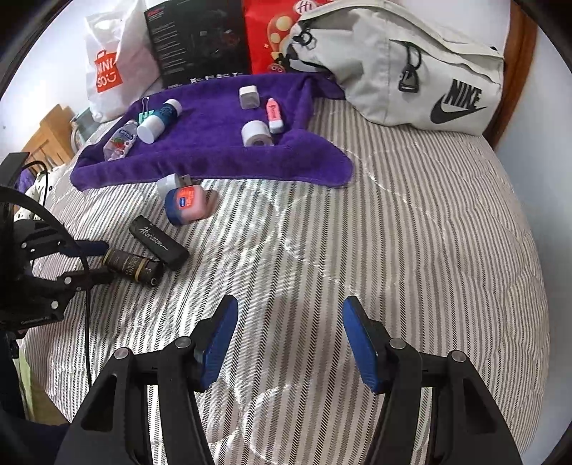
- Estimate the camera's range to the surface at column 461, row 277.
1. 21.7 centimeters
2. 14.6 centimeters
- 2
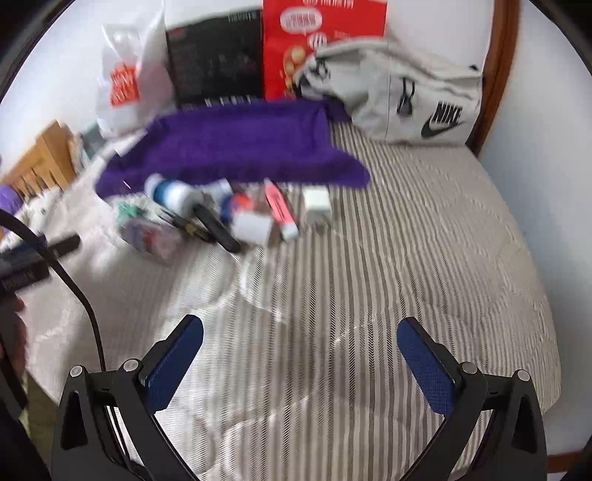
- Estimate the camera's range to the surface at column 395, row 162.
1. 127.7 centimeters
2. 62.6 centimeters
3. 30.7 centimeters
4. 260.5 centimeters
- 3
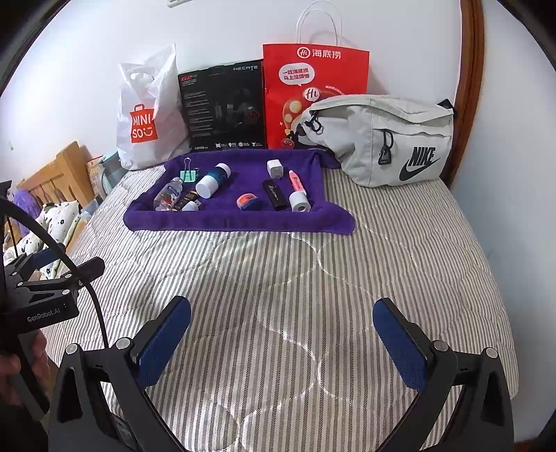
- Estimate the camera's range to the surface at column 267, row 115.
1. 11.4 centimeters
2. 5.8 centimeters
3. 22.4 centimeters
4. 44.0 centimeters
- 4
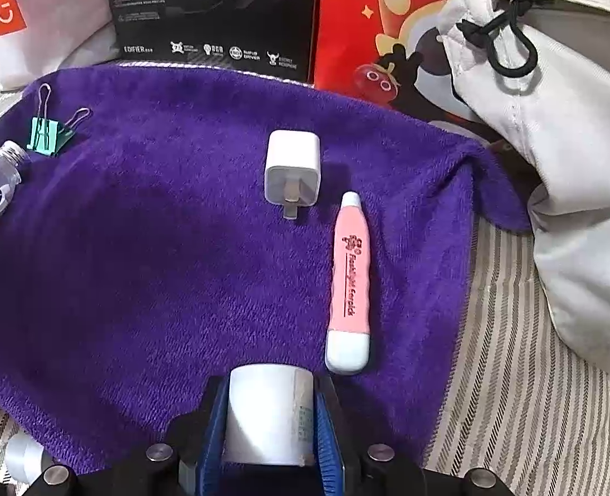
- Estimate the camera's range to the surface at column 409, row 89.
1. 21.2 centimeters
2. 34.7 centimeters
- 1
